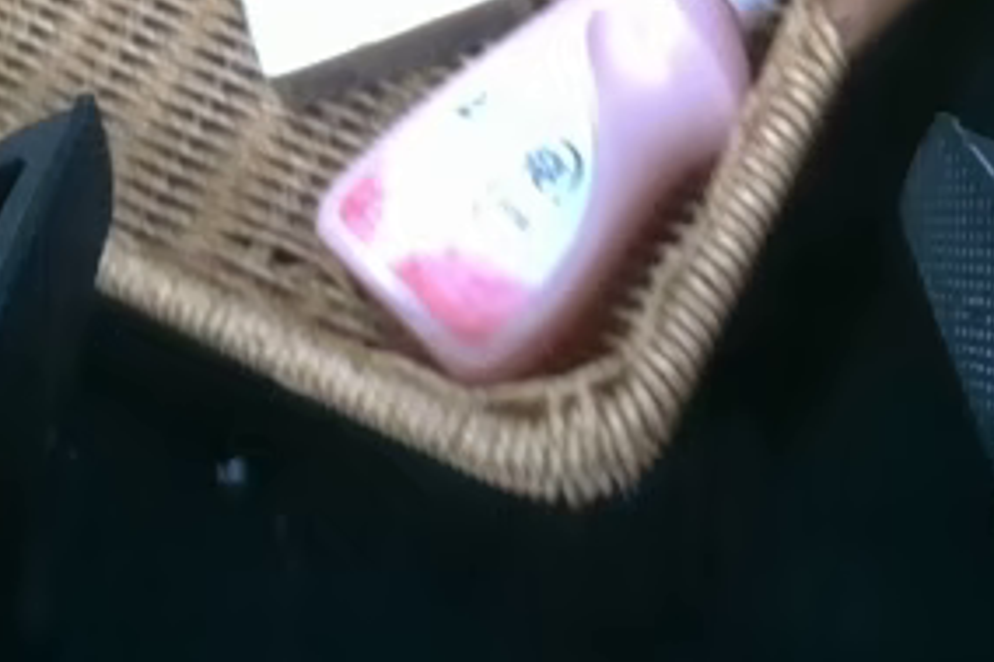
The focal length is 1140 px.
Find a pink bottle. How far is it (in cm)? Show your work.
Location: (495, 204)
Endpoints: (504, 42), (659, 208)
Apparent size = √((659 − 504)² + (208 − 42)²) = 227 px
Physical size ≈ 4.4 cm
Distance = focal length × physical size / apparent size = 1140 × 4.4 / 227 = 22.1 cm
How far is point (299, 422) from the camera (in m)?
0.25
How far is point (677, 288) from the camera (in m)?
0.18
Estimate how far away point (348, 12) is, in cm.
24.2
